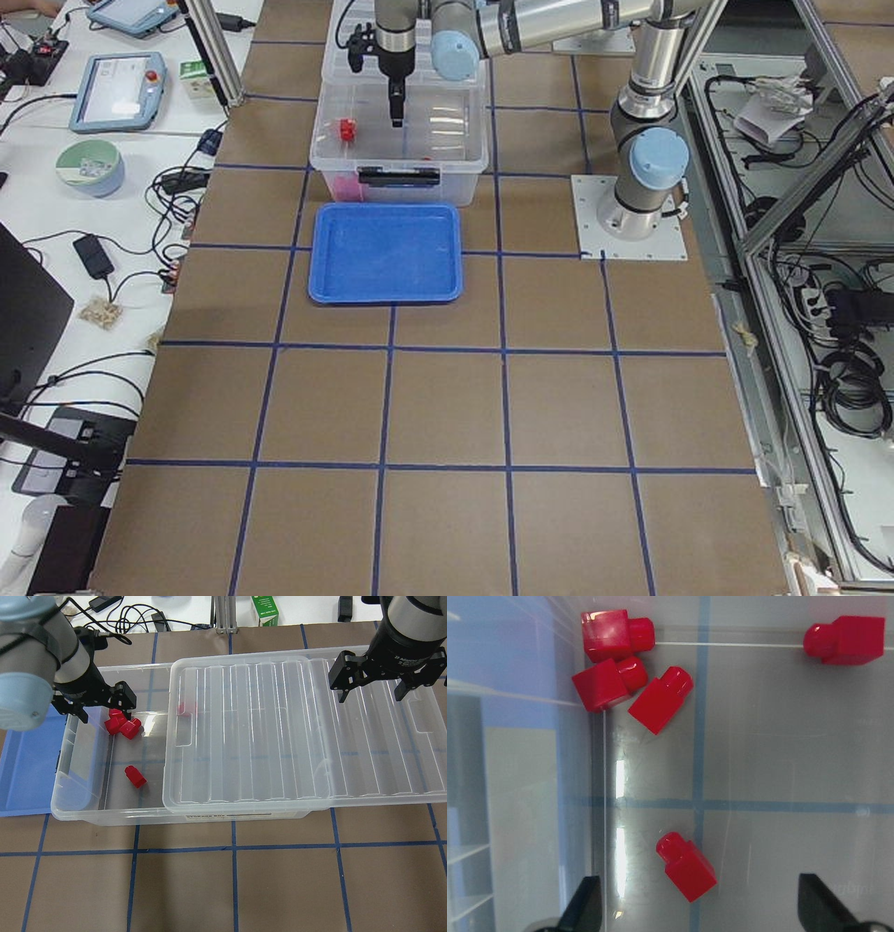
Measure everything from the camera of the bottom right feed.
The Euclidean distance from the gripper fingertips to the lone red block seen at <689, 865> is 128 millimetres.
